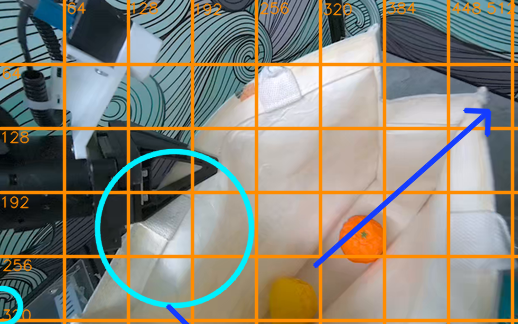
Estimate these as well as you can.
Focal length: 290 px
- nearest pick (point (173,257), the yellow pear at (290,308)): point (173,257)
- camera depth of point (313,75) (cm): 26.6
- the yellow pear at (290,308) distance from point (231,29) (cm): 52.0
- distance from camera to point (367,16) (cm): 68.9
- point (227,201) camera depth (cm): 30.1
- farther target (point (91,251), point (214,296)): point (91,251)
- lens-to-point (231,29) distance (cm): 63.0
